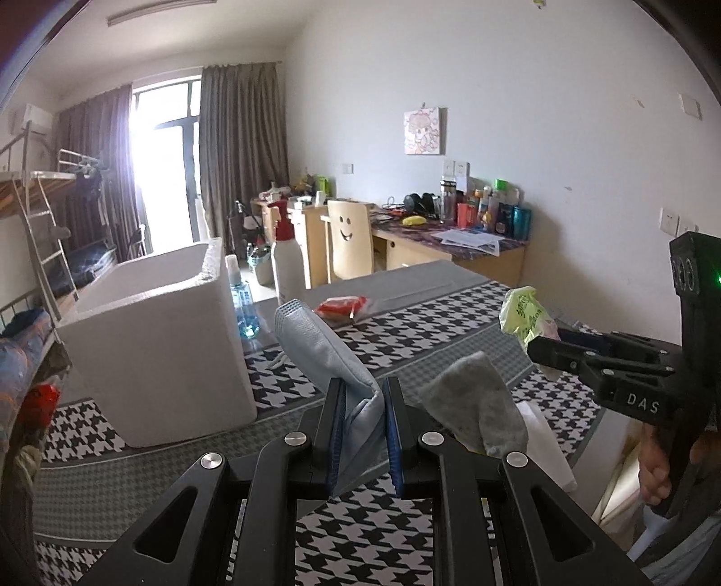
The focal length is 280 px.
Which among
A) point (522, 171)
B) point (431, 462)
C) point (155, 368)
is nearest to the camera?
point (431, 462)

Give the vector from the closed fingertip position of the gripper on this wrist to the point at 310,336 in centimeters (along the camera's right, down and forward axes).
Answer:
(-2.5, -2.4, 0.2)

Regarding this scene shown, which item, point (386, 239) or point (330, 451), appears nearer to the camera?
point (330, 451)

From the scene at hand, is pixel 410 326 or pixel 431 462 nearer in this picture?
pixel 431 462

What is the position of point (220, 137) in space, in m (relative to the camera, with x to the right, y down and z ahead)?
(-1.821, -2.263, 2.681)

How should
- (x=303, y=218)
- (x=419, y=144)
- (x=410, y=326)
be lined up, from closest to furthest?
(x=410, y=326) → (x=419, y=144) → (x=303, y=218)

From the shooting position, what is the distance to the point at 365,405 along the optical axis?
10.0 centimetres

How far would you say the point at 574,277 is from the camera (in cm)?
93.8

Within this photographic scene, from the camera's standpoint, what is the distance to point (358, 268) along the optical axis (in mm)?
1287

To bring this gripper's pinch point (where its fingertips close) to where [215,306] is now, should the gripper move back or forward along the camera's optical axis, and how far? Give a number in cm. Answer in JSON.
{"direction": "forward", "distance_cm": 6.4}

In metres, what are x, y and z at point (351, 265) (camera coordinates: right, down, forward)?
(-0.054, -0.234, 1.334)

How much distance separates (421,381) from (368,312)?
0.186 meters

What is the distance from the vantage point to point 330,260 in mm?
1568

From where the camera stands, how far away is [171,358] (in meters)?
0.191

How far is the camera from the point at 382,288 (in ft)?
1.868

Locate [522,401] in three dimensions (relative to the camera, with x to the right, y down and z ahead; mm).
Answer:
(191, 105, 282)

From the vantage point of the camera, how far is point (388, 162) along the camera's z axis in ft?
5.664

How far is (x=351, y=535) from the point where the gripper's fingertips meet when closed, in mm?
141

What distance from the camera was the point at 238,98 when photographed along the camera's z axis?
8.311ft

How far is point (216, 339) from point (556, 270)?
50.57 inches

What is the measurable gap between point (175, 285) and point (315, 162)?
2.953m

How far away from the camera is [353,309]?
442 millimetres

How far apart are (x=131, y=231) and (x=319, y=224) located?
8.784 ft

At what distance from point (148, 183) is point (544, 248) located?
4116 millimetres

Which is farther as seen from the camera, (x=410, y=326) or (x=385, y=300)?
(x=385, y=300)

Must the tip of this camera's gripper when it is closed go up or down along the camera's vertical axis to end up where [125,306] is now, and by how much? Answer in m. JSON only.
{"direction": "up", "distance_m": 0.040}

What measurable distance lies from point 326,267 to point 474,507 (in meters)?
2.006
